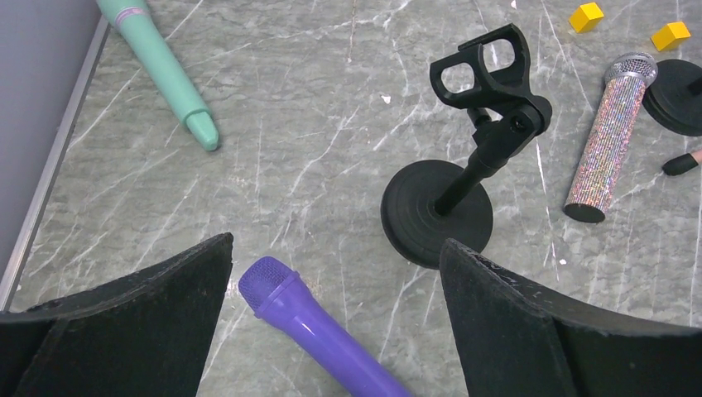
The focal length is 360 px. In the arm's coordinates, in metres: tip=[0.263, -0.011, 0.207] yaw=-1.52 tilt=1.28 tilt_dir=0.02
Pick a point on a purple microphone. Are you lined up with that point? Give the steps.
Purple microphone: at (276, 294)
Spot straight below the gripper: (318, 299)
Error right in the picture ~ -0.035 m
Error up in the picture ~ -0.003 m
Picture right, in the arm's axes = (cos(yaw), sin(yaw)) = (cos(-1.52), sin(-1.52)) = (0.051, -0.999)
Picture up, in the arm's axes = (-sin(yaw), cos(yaw)) = (0.999, 0.051)
Move = error right * picture right + error up * picture up = -0.035 * (0.051, -0.999) + (-0.003) * (0.999, 0.051) = (-0.005, 0.035) m
Target = tip + move = (0.263, -0.011) + (-0.005, 0.035) = (0.258, 0.024) m
Distance to move = sqrt((-0.005)**2 + 0.035**2) = 0.035 m
Lined up (within 0.02 m)? 0.035 >= 0.02, so no
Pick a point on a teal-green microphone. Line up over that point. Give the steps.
Teal-green microphone: at (125, 16)
Spot straight below the gripper: (318, 299)
Error right in the picture ~ -0.225 m
Error up in the picture ~ 0.287 m
Picture right, in the arm's axes = (cos(yaw), sin(yaw)) = (cos(-1.52), sin(-1.52)) = (0.051, -0.999)
Picture up, in the arm's axes = (-sin(yaw), cos(yaw)) = (0.999, 0.051)
Move = error right * picture right + error up * picture up = -0.225 * (0.051, -0.999) + 0.287 * (0.999, 0.051) = (0.275, 0.239) m
Target = tip + move = (0.263, -0.011) + (0.275, 0.239) = (0.538, 0.228) m
Distance to move = sqrt(0.275**2 + 0.239**2) = 0.364 m
Lined up before the move (within 0.02 m)? 0.364 >= 0.02, so no
